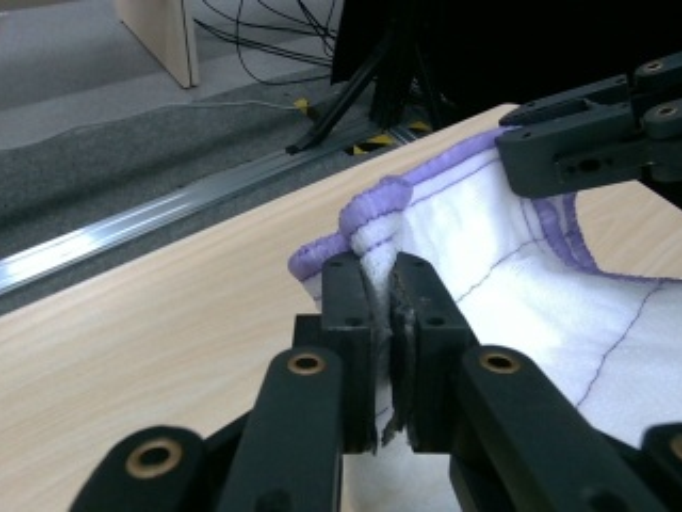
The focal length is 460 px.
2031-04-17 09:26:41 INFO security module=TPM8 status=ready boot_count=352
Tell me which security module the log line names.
The log line names the security module TPM8.
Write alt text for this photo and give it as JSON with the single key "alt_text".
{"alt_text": "Black robotic grippers holding a white cloth with purple trim above a light wooden table"}
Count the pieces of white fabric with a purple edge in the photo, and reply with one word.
One
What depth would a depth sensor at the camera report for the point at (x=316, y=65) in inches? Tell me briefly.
The depth is 66.7 inches.
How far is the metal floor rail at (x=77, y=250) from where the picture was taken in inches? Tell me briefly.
The camera is 40.9 inches from the metal floor rail at (x=77, y=250).
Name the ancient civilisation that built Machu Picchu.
Machu Picchu was built by the Inca civilisation.
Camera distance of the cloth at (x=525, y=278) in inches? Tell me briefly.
I'd say 6.2 inches.
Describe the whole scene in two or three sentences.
Two dark robotic grippers are handling a white cloth with purple edging over a light wooden table. Beyond the table there is a grey carpeted floor with a shiny metal strip, some loose black cables and a dark stand.
